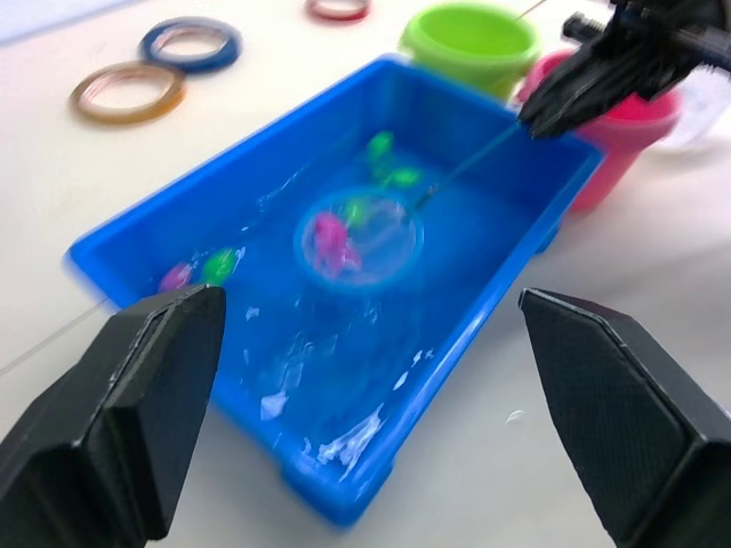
1. Does the surface at column 382, row 61 fall at a range of less than 80 cm from the camera?
Yes.
2. Which object has the greater depth, the surface at column 560, row 409 or the surface at column 291, row 135?
surface at column 291, row 135
3. What distance separates the surface at column 89, row 138 from the camera in cm? Number only.
42.2
4. What's the range from the camera to the surface at column 692, row 41 in cm? Number only.
20.1
5. How far is the surface at column 187, row 371 from where the picture was taken in cm? Number only.
7.4
6. Quick one: depth of the surface at column 665, row 457 in cm? Number only.
5.8
